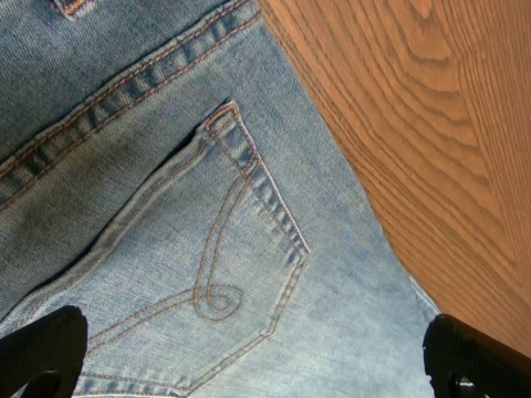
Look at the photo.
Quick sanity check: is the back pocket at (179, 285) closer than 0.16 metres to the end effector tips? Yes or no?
Yes.
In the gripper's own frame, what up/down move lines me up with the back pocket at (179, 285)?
Down: 0.053 metres.
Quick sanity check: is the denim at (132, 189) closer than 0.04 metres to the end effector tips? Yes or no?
No.
